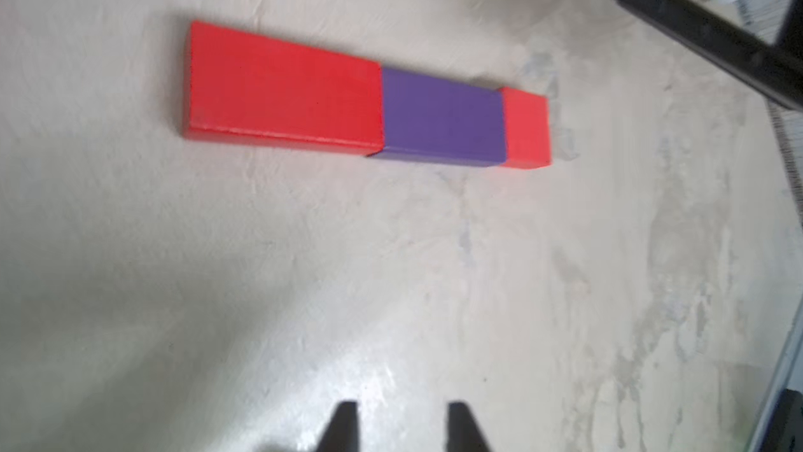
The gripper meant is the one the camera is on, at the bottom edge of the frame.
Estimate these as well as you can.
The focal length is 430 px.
can u tell if the purple block at <443, 118> is left or right of gripper
Answer in a sentence.
With respect to the fingers, the purple block at <443, 118> is located on the right.
I'd like the distance from the camera to the purple block at <443, 118>. Measure in cm. Answer in a sentence.
From the viewpoint of this photo, the purple block at <443, 118> is 15.7 centimetres away.
How far is the purple block at <443, 118> displaced vertically from the end effector's aim, in the end effector frame? Measure in cm. Answer in a sentence.
In the tool frame, the up-or-down offset from the tool line to the purple block at <443, 118> is 3.7 centimetres up.
